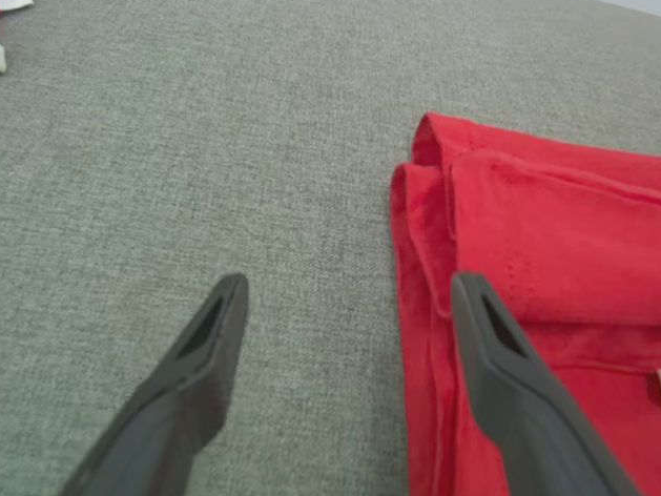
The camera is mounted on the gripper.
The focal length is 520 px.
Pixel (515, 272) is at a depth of 0.12 m.
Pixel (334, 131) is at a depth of 0.18 m.
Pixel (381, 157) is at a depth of 0.18 m.
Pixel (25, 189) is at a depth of 0.15 m.
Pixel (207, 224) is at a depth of 0.15 m.
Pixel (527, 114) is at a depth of 0.21 m.
